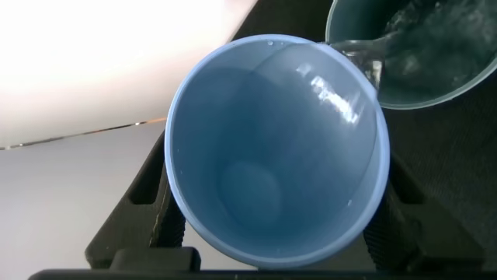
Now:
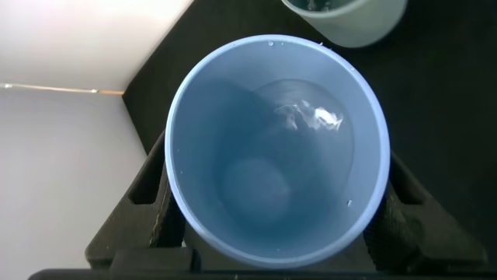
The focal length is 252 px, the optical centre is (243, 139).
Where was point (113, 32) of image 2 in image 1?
[168, 73]
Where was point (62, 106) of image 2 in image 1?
[134, 142]
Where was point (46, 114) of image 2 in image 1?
[123, 152]
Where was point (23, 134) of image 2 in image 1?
[109, 175]
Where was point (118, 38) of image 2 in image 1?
[173, 76]
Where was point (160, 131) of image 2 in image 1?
hidden
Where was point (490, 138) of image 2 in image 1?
out of view
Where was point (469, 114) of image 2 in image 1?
out of view
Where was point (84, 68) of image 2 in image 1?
[147, 106]
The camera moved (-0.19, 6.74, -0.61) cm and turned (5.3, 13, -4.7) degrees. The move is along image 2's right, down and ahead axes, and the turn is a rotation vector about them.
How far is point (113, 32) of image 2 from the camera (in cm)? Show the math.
Match in image 1: (168, 73)
Lens distortion: small
Corrected for the turn = (168, 73) rotated by (-5.3, -13, 4.7) degrees = (108, 84)
Disparity in y = 84 - 32 = 52 px
Pixels from centre = 84 - 139 = -55 px
Depth = (focal length × move down - pixels from centre × move ahead) / disparity = (252 × 6.74 - (-55) × (-0.61)) / 52 = (1698.48 - 33.55) / 52 = 1664.93 / 52 = 32.0 cm
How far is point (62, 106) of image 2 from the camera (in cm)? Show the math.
Match in image 1: (134, 142)
Lens distortion: small
Corrected for the turn = (134, 142) rotated by (-5.3, -13, 4.7) degrees = (56, 155)
Disparity in y = 155 - 106 = 49 px
Pixels from centre = 155 - 139 = 16 px
Depth = (focal length × move down - pixels from centre × move ahead) / disparity = (252 × 6.74 - 16 × (-0.61)) / 49 = (1698.48 - (-9.76)) / 49 = 1708.24 / 49 = 34.9 cm
